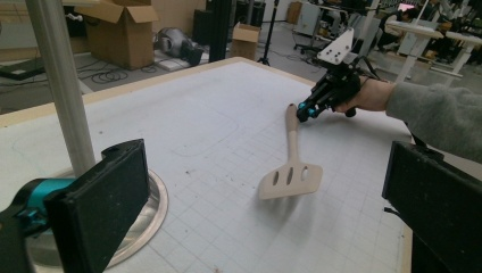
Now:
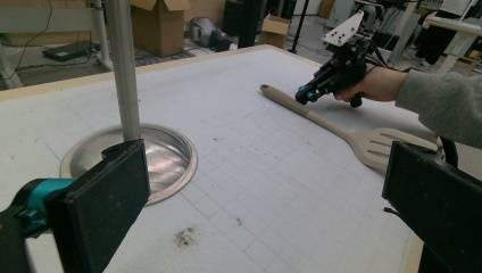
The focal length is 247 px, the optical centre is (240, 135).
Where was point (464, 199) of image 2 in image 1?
on the gripper
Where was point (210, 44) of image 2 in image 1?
[181, 55]
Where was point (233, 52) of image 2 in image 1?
[203, 68]
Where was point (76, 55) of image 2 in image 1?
[35, 72]
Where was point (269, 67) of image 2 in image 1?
[242, 82]
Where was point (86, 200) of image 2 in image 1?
on the gripper
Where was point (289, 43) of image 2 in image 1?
[260, 50]
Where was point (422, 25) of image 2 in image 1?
[384, 29]
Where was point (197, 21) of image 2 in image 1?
[166, 31]
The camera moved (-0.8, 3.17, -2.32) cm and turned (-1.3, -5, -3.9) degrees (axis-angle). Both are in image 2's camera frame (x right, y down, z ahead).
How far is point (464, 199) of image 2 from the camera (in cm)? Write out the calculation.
Match in image 1: it moves with the camera, so can't triangulate
Depth ~ 6.1 cm
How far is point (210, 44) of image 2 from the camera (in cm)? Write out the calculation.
Match in image 1: (181, 55)
Lens distortion: small
Corrected for the turn = (181, 55) rotated by (1.3, 5, 3.9) degrees = (209, 47)
Disparity in y = 47 - 44 = 3 px, too small to triangulate
Depth ~ 236.8 cm
